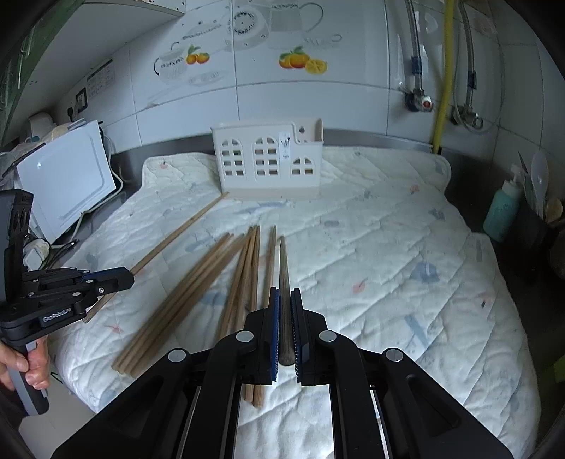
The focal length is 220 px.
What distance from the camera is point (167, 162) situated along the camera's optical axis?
49.0 cm

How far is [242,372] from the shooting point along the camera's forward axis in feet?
0.22

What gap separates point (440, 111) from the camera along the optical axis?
0.31m

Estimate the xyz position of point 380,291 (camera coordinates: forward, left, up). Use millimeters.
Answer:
(217, -108, -57)

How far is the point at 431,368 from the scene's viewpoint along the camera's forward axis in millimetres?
138

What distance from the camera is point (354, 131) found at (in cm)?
40.4

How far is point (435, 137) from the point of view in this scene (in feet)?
1.15

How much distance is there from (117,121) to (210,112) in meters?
0.36

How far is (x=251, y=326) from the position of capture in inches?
3.46

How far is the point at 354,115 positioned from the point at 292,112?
0.438ft

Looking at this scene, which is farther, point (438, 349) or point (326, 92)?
point (326, 92)

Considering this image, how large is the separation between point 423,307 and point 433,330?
0.100 ft

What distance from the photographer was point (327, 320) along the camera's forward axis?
7.74 inches

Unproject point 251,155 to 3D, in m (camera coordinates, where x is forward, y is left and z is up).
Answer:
(0.351, 0.051, 0.144)

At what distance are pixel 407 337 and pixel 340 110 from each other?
0.43m

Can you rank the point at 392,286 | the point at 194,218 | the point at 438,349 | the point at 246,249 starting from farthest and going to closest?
1. the point at 194,218
2. the point at 246,249
3. the point at 392,286
4. the point at 438,349

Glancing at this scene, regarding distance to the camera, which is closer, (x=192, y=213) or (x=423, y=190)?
(x=192, y=213)

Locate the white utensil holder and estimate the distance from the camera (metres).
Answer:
(268, 164), 0.358 metres
